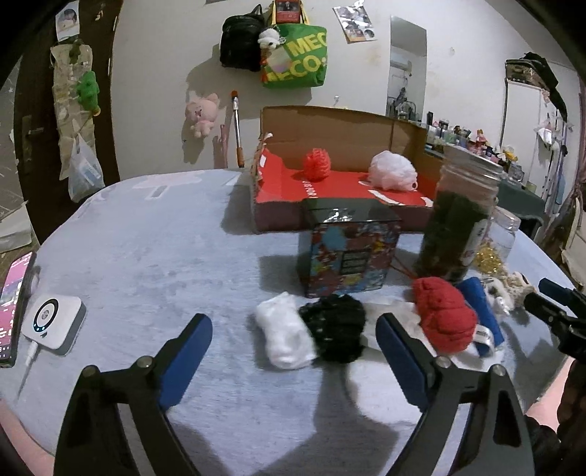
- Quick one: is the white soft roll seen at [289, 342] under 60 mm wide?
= Yep.
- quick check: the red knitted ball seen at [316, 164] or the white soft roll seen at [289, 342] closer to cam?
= white soft roll
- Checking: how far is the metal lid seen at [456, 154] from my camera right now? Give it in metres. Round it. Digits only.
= 0.13
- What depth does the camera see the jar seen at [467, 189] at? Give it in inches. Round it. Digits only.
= 5
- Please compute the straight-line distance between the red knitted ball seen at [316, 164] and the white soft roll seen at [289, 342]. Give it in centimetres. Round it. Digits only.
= 32
